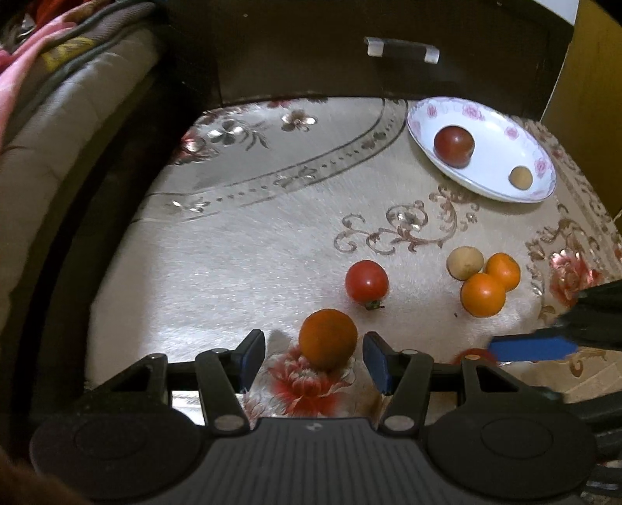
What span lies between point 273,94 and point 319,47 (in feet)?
0.28

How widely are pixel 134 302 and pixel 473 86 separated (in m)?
0.45

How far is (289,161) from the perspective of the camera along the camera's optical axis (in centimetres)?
26.5

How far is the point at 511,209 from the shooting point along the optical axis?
236mm

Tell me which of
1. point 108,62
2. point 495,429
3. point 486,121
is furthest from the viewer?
point 486,121

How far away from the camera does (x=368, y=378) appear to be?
0.17 m

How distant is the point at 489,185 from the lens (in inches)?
9.58

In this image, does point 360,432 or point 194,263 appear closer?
point 360,432

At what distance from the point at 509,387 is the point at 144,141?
0.34 metres

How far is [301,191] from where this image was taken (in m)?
0.24

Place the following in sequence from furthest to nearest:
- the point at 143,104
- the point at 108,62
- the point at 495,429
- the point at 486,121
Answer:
1. the point at 486,121
2. the point at 143,104
3. the point at 108,62
4. the point at 495,429

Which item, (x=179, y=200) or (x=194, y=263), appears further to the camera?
(x=179, y=200)

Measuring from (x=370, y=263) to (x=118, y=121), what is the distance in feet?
0.86

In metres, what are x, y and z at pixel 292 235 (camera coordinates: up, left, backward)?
(0.025, 0.015, -0.220)

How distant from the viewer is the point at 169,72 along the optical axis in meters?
0.27

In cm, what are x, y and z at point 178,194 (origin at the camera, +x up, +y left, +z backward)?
(6.8, 12.2, -23.6)

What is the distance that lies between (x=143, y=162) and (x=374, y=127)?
252mm

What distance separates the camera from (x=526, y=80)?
0.26m

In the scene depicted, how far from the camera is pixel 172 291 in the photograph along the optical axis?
0.621 ft

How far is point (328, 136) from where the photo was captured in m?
0.29

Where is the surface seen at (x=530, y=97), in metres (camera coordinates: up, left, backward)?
(0.260, -0.331, -0.285)

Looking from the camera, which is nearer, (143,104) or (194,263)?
(194,263)

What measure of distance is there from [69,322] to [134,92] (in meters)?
0.24
